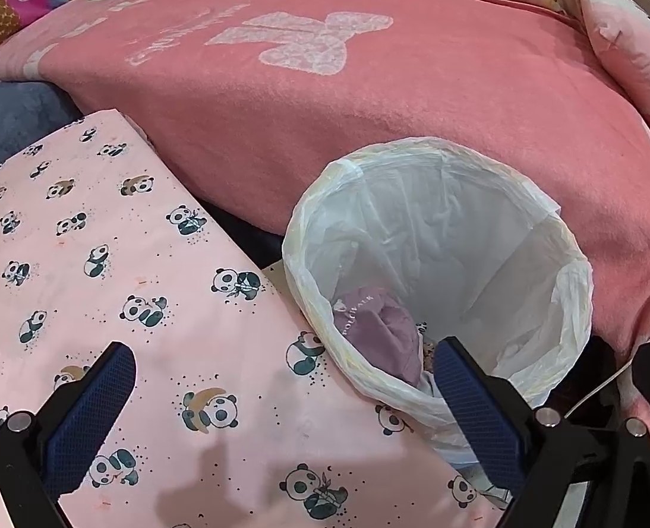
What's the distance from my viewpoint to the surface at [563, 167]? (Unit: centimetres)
~28.9 centimetres.
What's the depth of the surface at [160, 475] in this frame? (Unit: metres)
~0.167 metres.
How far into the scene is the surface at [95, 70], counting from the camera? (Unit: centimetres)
~43.1 centimetres.
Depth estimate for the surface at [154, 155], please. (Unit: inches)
~13.4 inches.
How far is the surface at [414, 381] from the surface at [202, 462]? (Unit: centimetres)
~20.2 centimetres.
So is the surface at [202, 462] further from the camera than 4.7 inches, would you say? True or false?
True.
